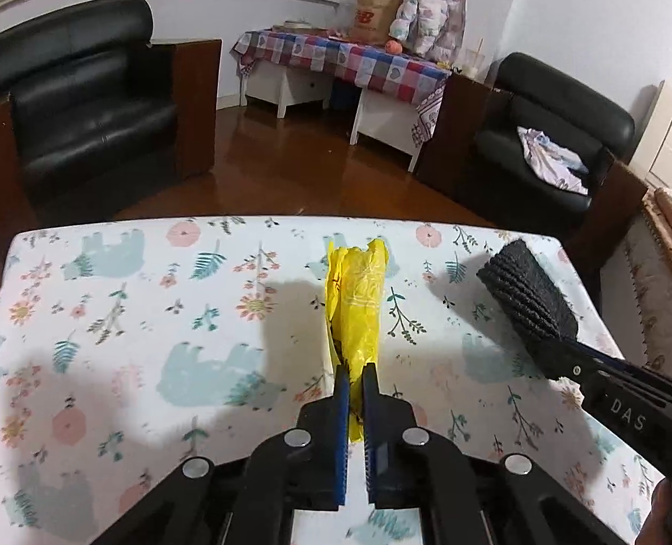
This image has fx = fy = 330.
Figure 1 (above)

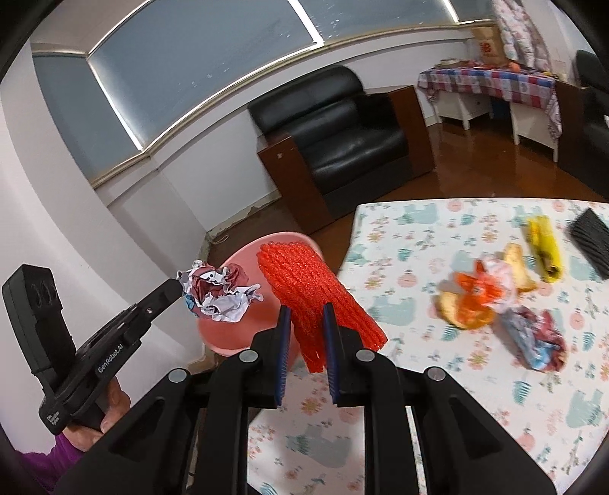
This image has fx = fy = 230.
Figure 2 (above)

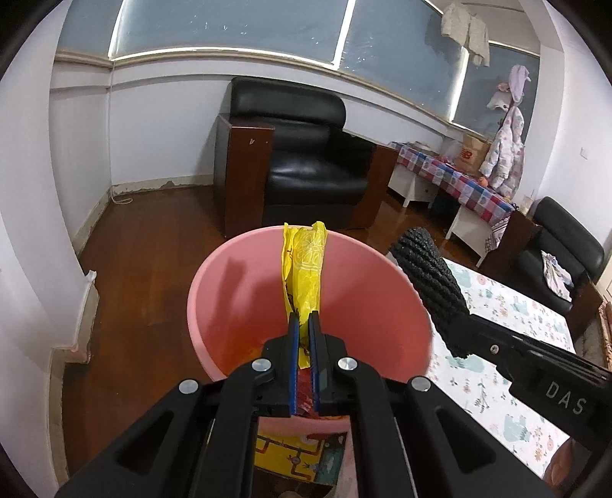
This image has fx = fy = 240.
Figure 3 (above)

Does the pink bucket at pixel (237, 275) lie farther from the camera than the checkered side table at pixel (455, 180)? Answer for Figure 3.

No

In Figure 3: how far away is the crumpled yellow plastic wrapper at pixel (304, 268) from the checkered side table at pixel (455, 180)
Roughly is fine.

The distance is about 73 inches.

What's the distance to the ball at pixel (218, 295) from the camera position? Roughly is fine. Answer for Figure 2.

I'd say 8 inches.

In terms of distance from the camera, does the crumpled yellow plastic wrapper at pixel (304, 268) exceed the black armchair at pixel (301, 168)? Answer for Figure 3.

No

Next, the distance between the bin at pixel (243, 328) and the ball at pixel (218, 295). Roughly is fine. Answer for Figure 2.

Best guess: 10 inches.

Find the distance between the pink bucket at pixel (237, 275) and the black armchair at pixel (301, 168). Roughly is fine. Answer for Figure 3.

It's about 38 inches.

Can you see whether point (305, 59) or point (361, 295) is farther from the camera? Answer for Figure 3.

It's point (305, 59).

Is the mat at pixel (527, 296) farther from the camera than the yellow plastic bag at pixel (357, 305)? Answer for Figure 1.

Yes

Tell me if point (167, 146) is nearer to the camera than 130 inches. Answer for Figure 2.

Yes

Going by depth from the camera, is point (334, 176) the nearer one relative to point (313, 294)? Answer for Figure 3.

No

